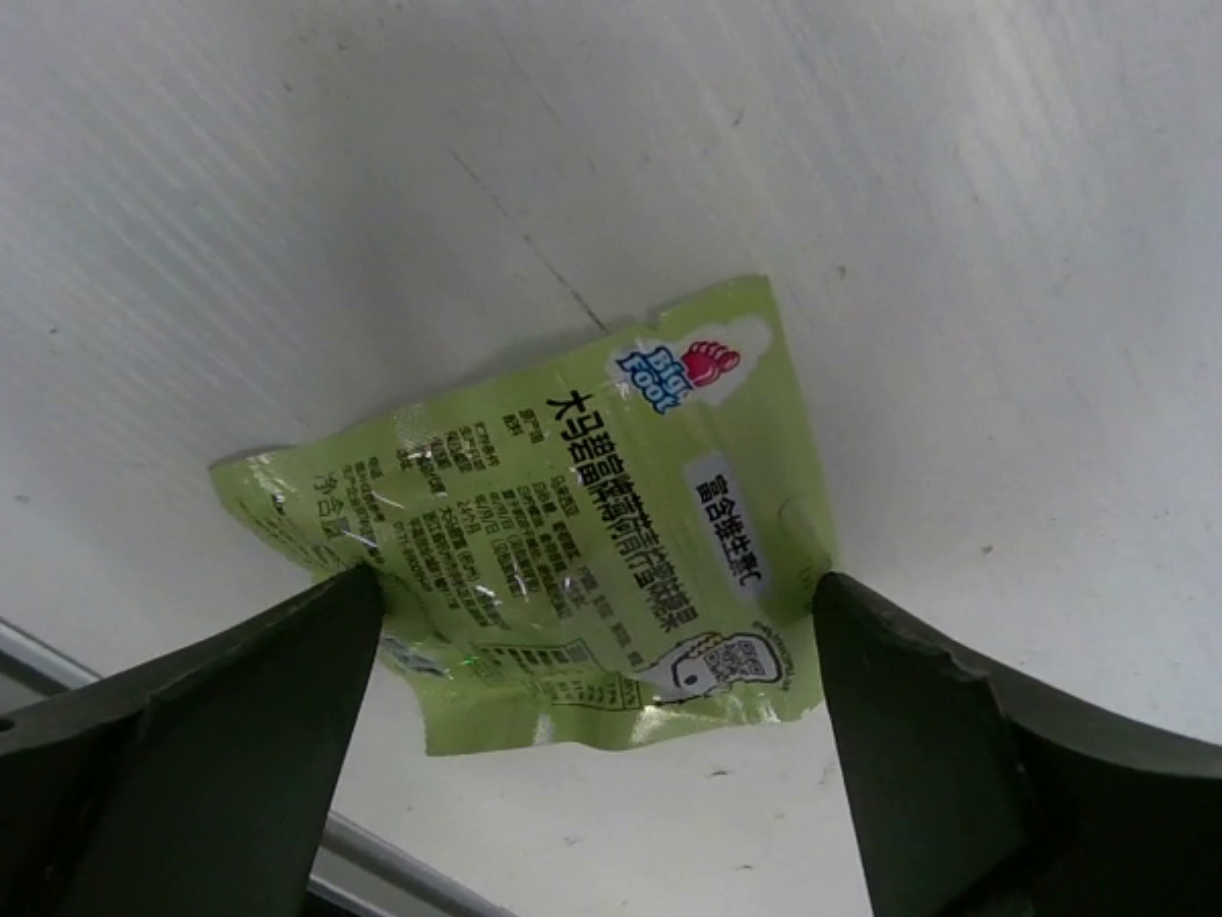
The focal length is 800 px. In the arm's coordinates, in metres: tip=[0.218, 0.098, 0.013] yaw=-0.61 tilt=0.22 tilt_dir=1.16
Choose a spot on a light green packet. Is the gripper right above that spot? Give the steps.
Light green packet: pixel (594, 531)
Spot straight below the gripper: (595, 586)
Offset right in the image ≈ 0.001 m
Offset up in the image ≈ 0.019 m
Image right, in the arm's axes = (cos(yaw), sin(yaw)) = (cos(-0.61), sin(-0.61)) = (0.820, -0.573)
Image up, in the arm's axes = (-sin(yaw), cos(yaw)) = (0.573, 0.820)
Move = offset right · image right + offset up · image up = 0.001 · (0.820, -0.573) + 0.019 · (0.573, 0.820) = (0.012, 0.015) m
Goal = tip + move = (0.218, 0.098) + (0.012, 0.015) = (0.230, 0.113) m
Distance to move = √(0.012² + 0.015²) = 0.019 m
Lined up (within 0.02 m)? 0.019 < 0.02, so yes
